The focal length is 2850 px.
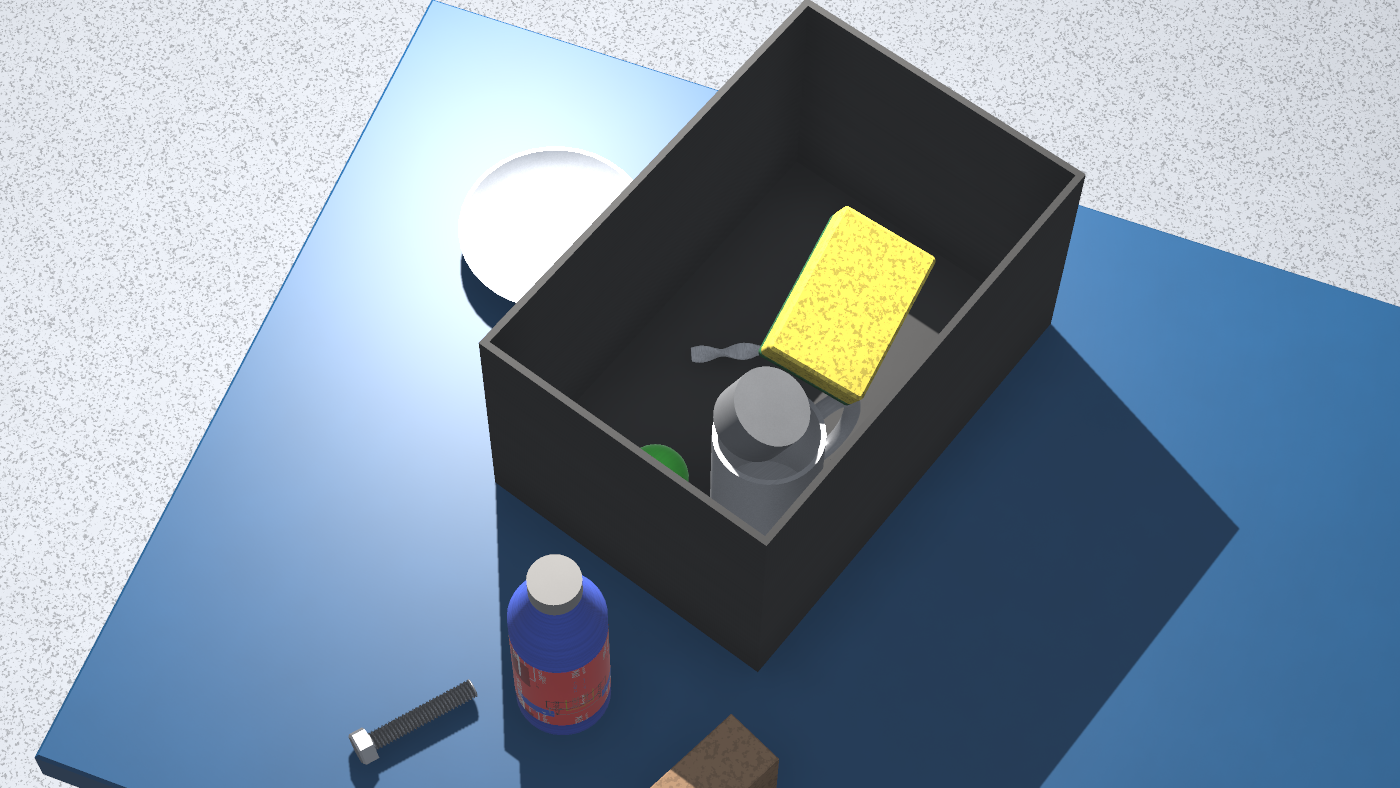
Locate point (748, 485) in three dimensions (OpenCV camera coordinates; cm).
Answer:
(2.8, 5.2, 161.7)

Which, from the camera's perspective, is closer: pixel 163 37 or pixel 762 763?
pixel 762 763

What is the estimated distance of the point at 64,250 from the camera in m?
2.790

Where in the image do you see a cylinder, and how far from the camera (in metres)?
(761, 414), 1.602 metres

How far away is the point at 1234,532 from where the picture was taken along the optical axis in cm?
170.9

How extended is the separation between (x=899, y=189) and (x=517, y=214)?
0.797ft

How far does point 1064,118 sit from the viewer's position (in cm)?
287.6

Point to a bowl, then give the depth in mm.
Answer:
(533, 213), 1808 mm

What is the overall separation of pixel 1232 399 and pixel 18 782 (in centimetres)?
125.7

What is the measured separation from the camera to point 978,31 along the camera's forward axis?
115.21 inches

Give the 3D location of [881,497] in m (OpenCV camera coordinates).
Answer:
(0.106, 0.061, 1.668)

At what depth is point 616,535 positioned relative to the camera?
1.650 meters

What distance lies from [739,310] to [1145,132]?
46.87 inches

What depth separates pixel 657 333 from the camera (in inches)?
69.59

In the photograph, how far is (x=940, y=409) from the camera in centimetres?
166.4

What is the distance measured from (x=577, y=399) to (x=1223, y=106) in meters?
1.324

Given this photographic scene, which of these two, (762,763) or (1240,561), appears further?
(1240,561)

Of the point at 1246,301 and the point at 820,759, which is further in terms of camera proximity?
the point at 1246,301

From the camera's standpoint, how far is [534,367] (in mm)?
1652
